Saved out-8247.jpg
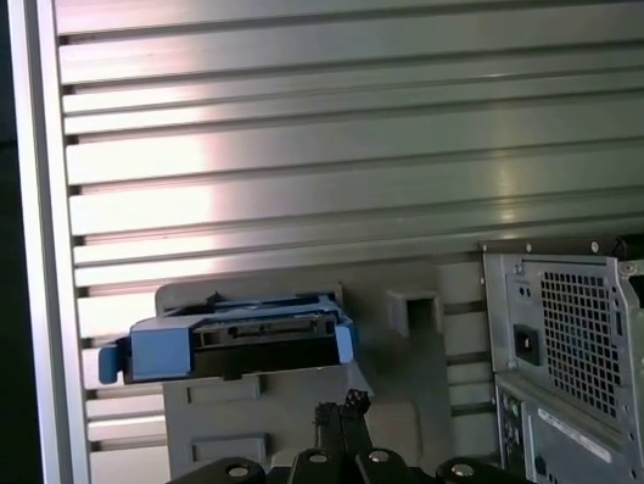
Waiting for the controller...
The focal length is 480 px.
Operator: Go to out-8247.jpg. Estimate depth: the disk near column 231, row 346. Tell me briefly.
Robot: Around 22.0cm.
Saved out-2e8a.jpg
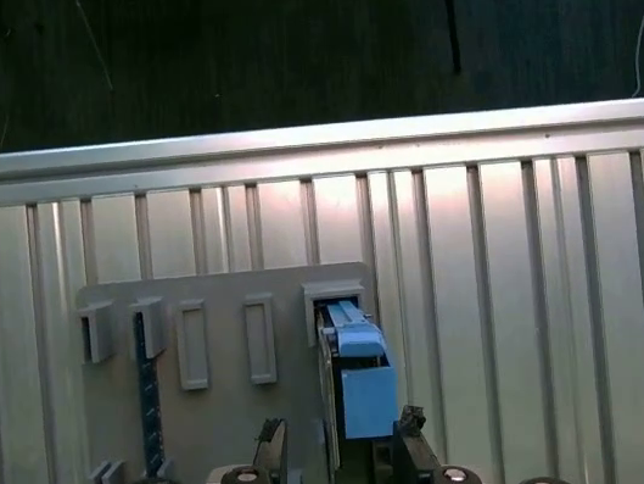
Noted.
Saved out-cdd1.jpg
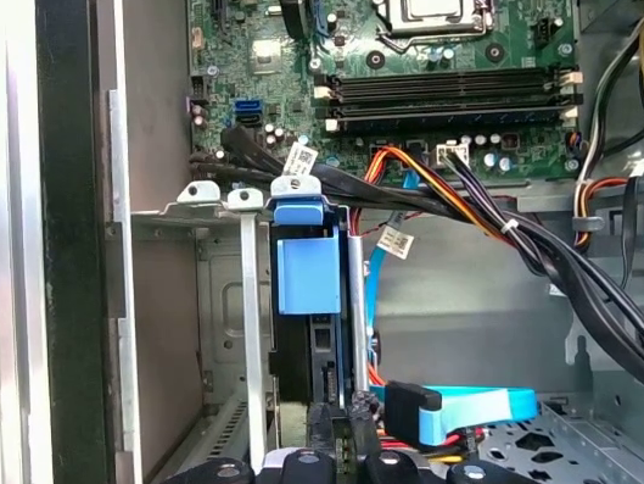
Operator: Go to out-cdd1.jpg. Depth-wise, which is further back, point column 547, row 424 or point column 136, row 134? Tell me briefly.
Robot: Point column 547, row 424 is further away.
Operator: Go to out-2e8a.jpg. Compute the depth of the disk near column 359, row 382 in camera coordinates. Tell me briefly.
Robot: About 18.5cm.
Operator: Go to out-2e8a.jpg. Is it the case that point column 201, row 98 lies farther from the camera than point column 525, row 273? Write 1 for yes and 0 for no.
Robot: 1
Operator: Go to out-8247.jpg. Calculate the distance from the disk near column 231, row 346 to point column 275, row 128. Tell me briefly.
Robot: Approximately 20.8cm.
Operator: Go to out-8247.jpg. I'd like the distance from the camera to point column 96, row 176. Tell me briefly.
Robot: Close to 37.0cm.
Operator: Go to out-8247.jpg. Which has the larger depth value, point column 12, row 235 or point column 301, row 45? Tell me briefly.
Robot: Looks like point column 12, row 235.
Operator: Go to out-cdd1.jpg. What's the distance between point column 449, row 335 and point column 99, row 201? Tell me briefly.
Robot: Straight line: 24.3cm.
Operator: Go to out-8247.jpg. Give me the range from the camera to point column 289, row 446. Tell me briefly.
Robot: Maybe 36.4cm.
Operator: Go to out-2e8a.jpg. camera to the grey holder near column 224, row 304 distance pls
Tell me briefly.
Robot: Approximately 33.0cm.
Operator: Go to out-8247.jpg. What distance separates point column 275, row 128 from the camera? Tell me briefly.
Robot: It's roughly 37.7cm from the lens.
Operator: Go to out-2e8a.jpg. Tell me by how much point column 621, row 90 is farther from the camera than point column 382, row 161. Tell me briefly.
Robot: Around 83.7cm deeper.
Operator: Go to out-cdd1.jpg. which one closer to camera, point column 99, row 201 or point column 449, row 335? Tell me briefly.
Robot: It's point column 99, row 201.
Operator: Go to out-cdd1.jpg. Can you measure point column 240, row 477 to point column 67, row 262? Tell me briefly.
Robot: It's about 9.2cm.
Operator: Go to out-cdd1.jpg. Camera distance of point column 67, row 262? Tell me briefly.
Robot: Somewhere near 15.2cm.
